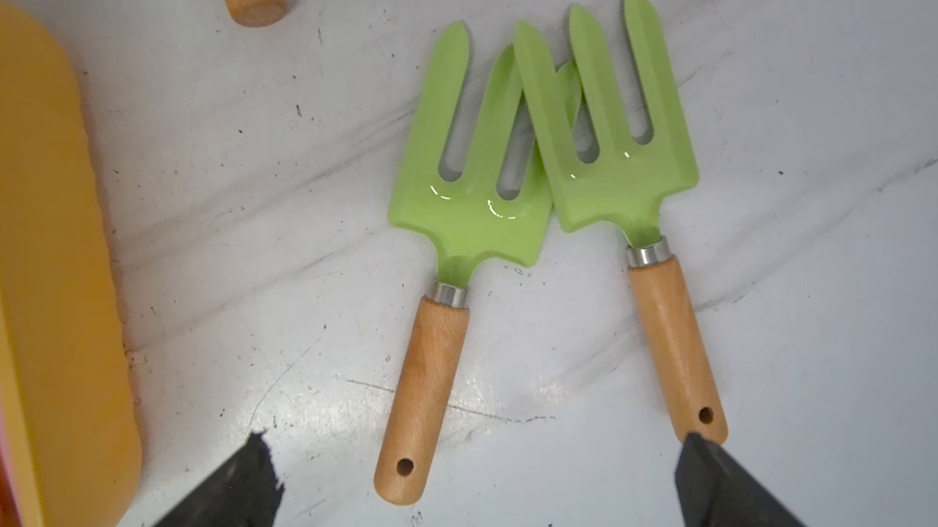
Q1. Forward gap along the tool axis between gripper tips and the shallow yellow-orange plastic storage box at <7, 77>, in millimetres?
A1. ~80 mm

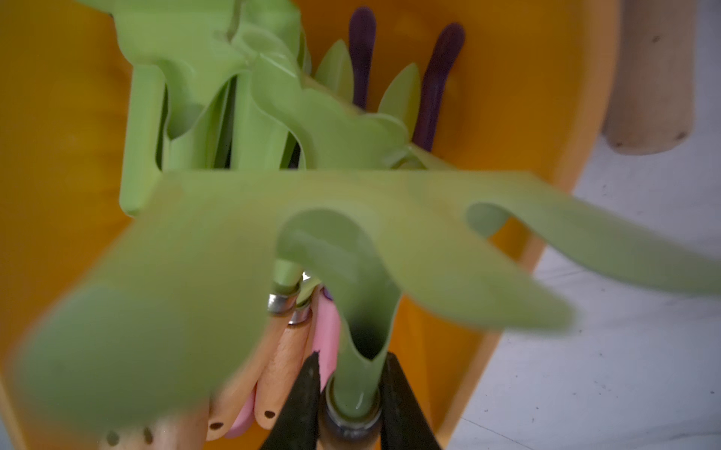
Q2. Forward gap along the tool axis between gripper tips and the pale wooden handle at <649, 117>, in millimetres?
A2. ~36 mm

